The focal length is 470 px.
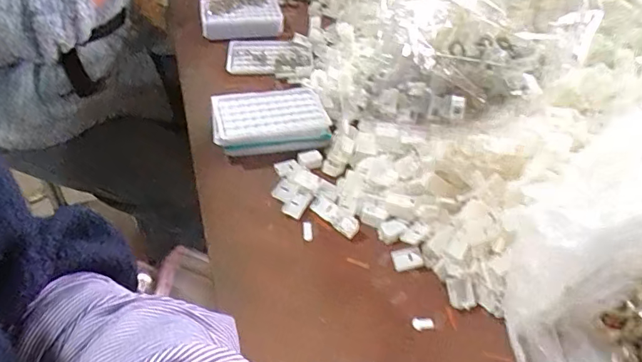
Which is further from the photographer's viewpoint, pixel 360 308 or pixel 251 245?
pixel 251 245

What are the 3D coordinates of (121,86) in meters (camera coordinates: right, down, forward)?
(-0.406, -0.193, 0.950)

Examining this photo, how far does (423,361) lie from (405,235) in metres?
0.118

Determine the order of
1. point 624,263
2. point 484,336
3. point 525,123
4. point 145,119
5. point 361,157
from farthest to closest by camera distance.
point 145,119, point 361,157, point 525,123, point 484,336, point 624,263

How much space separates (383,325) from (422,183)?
150 mm

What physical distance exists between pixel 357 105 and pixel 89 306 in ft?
1.264

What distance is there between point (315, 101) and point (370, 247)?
224 millimetres

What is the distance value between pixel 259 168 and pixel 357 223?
140mm

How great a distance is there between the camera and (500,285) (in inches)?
15.98

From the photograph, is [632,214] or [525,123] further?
[525,123]

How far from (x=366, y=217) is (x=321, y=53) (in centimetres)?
36.1

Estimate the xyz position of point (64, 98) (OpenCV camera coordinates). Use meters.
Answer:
(-0.467, -0.150, 0.850)

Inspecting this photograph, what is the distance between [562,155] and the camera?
0.417m

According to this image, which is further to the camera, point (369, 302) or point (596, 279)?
point (369, 302)

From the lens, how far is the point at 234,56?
74.8 cm

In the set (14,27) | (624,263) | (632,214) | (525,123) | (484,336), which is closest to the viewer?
(632,214)

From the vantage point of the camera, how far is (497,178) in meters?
0.422

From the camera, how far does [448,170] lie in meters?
0.458

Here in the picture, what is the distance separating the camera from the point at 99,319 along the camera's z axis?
285 mm

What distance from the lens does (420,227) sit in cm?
45.4

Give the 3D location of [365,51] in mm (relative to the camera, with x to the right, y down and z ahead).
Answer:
(66, -190, 686)

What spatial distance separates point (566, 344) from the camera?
380 millimetres

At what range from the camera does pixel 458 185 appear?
46.5 centimetres
